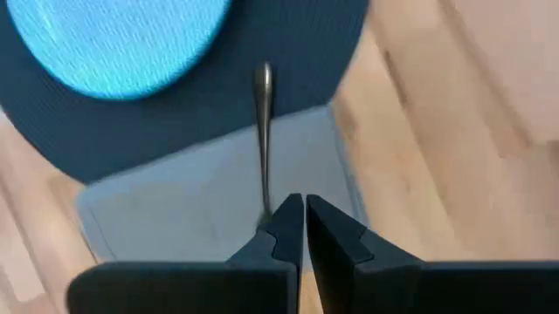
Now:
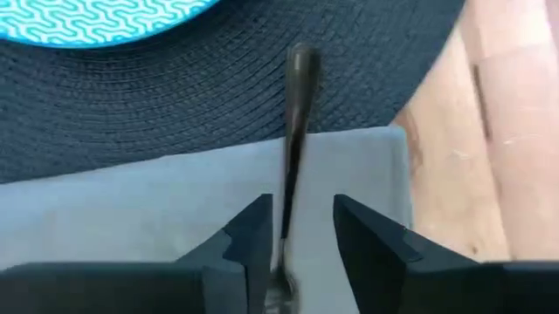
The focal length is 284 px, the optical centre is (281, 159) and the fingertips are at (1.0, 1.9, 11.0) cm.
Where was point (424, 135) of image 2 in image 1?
[355, 110]
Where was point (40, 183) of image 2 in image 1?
[124, 175]
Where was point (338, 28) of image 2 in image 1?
[285, 45]
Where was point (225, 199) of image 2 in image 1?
[227, 171]
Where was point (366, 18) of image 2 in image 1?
[302, 35]
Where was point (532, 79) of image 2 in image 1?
[433, 55]
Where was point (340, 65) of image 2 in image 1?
[287, 71]
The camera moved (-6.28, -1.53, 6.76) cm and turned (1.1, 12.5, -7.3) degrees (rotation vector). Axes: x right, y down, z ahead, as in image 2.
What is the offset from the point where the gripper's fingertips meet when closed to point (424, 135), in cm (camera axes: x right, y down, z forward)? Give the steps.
Match in image 1: (355, 110)
Lens distortion: small
With the camera's turn undone = (355, 110) rotated by (-1.1, -12.5, 7.3) degrees = (296, 123)
Shift in x = 296 - 424 = -128 px
Pixels from centre = 296 - 281 = 15 px
Depth = (focal length * move right - pixels from centre * move ahead) / shift = (284 * (-6.28) - 15 * 6.76) / (-128) = (-1783.52 - 101.4) / (-128) = -1884.92 / (-128) = 14.7 cm
Right of the camera = (x - centre x) * depth / focal length = (424 - 281) * 14.7 / 284 = 7.4 cm
Down from the camera = (y - centre y) * depth / focal length = (135 - 159) * 14.7 / 284 = -1.2 cm
Offset = (right, down, depth) - fingertips = (7.4, -1.2, 14.7) - (1.0, 1.9, 11.0) = (6.4, -3.1, 3.7) cm
If I closed now, would that point be between the fingertips? no
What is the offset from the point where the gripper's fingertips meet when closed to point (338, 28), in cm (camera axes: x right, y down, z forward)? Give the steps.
Match in image 1: (285, 45)
Lens distortion: small
With the camera's turn undone = (285, 45) rotated by (-1.1, -12.5, 7.3) degrees = (237, 47)
Shift in x = 237 - 338 = -101 px
Pixels from centre = 237 - 281 = -44 px
Depth = (focal length * move right - pixels from centre * move ahead) / shift = (284 * (-6.28) - (-44) * 6.76) / (-101) = (-1783.52 - (-297.44)) / (-101) = -1486.08 / (-101) = 14.7 cm
Right of the camera = (x - centre x) * depth / focal length = (338 - 281) * 14.7 / 284 = 3.0 cm
Down from the camera = (y - centre y) * depth / focal length = (28 - 159) * 14.7 / 284 = -6.8 cm
Offset = (right, down, depth) - fingertips = (3.0, -6.8, 14.7) - (1.0, 1.9, 11.0) = (2.0, -8.7, 3.7) cm
If I closed now, would that point be between the fingertips? no
